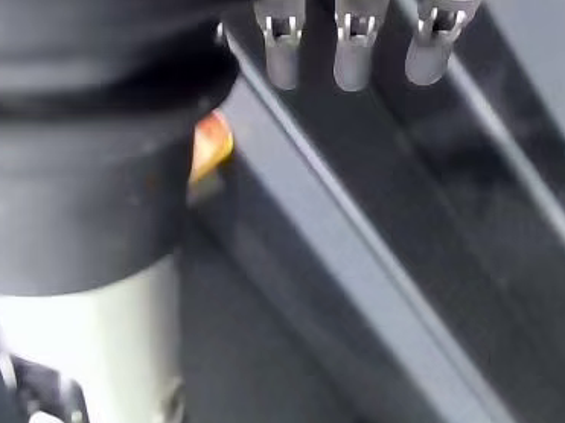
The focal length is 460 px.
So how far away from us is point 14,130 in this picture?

5.2 centimetres

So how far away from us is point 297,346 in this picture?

59.6 centimetres

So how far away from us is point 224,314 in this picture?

55.3 centimetres

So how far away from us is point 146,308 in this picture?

8.7 centimetres

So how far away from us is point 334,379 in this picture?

61.5 centimetres

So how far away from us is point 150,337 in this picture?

9.3 centimetres

